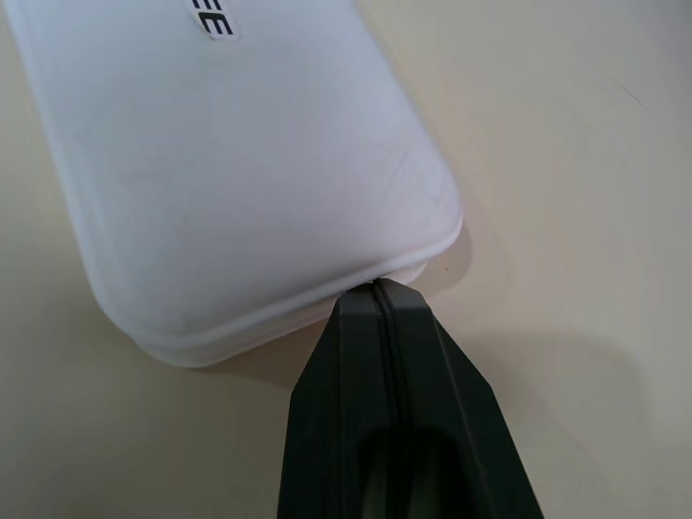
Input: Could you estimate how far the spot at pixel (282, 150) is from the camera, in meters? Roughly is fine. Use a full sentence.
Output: The spot at pixel (282, 150) appears at a camera distance of 0.10 meters.
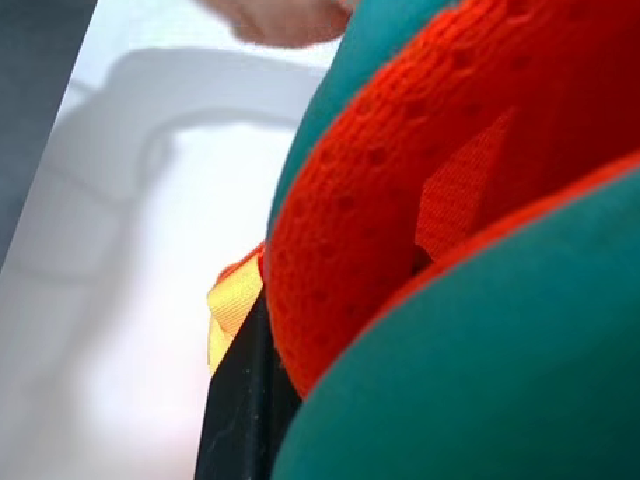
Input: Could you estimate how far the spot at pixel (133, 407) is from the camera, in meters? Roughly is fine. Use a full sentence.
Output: The spot at pixel (133, 407) appears at a camera distance of 0.23 meters.
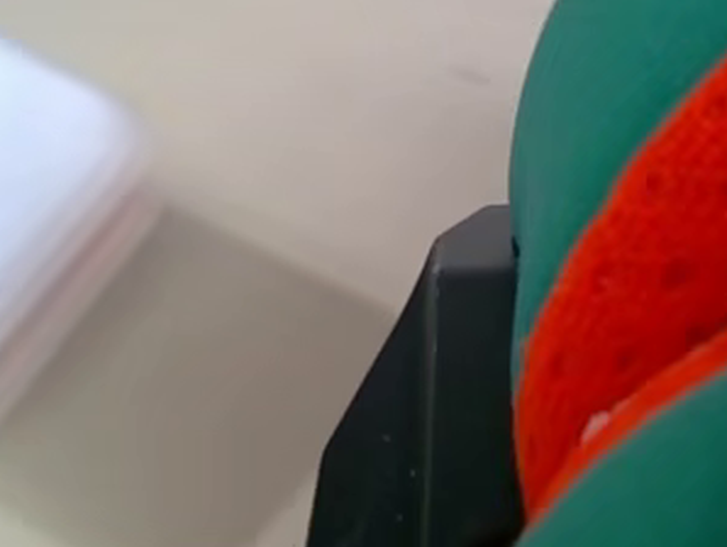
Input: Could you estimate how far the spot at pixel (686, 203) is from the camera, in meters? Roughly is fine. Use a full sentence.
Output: The spot at pixel (686, 203) appears at a camera distance of 0.06 meters.
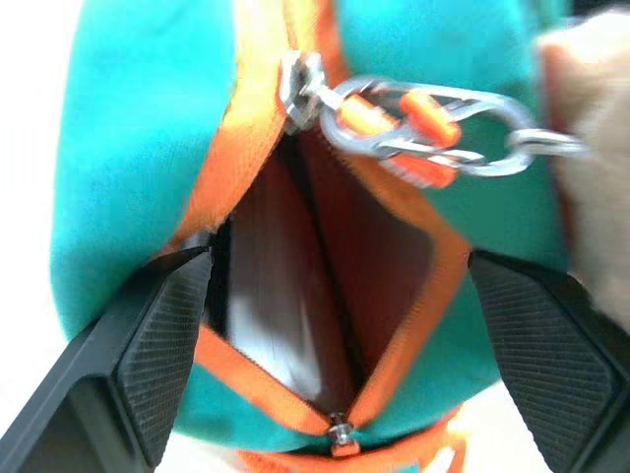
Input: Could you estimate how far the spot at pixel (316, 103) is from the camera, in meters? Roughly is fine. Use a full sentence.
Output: The spot at pixel (316, 103) appears at a camera distance of 0.08 meters.
